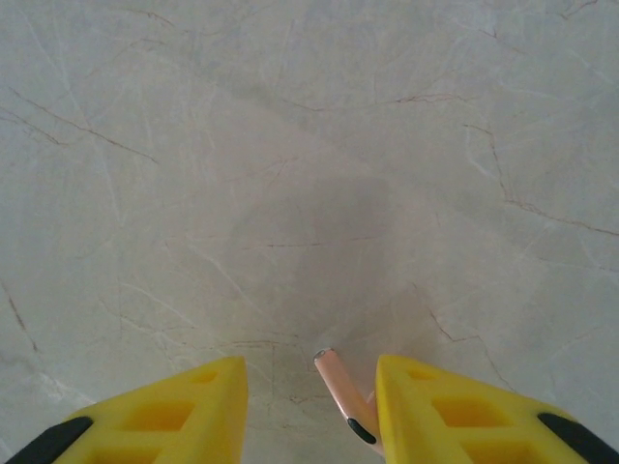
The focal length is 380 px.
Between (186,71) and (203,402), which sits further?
(186,71)

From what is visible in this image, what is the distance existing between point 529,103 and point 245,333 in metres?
0.097

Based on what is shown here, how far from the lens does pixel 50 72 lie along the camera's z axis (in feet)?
0.349

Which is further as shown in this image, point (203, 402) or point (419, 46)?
point (419, 46)

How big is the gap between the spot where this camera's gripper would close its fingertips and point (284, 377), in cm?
1.6

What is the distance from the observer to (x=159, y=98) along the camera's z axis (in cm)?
10.5

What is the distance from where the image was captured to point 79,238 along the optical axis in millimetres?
108

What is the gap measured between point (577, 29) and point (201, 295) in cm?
12.1

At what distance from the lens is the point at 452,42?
9.8cm

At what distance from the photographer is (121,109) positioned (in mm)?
106

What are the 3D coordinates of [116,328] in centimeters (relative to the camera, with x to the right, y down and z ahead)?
(-5.4, 2.7, 10.9)

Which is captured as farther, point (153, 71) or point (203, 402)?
point (153, 71)

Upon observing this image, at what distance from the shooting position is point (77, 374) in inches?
4.34

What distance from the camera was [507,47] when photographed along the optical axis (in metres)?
0.098

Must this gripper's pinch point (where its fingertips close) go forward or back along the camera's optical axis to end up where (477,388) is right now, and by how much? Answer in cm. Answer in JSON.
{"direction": "back", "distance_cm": 2.1}

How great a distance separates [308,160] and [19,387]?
0.354ft

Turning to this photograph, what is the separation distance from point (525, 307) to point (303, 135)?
7.5cm

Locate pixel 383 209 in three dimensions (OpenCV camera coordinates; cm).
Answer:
(2.1, -0.6, 10.2)

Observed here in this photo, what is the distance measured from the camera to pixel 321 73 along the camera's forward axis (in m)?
0.101

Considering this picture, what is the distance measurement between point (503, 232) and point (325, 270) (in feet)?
0.158

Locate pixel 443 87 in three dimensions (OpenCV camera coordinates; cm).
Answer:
(3.6, -3.8, 9.9)

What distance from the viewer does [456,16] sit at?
0.098m

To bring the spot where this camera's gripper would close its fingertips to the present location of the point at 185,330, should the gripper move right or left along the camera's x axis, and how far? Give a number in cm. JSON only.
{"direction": "left", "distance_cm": 3.5}

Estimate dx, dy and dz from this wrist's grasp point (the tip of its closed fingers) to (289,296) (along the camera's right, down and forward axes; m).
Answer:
(-0.006, -0.018, 0.012)

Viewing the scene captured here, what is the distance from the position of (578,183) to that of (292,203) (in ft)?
0.246
